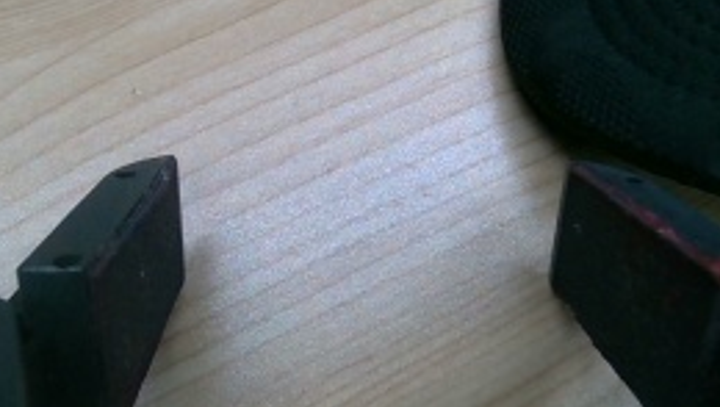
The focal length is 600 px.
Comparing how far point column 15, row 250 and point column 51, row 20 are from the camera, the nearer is point column 15, row 250.
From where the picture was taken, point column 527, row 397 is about 5.8 inches away.
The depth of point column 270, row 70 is 6.6 inches.
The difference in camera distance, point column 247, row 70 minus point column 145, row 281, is 3.2 inches.
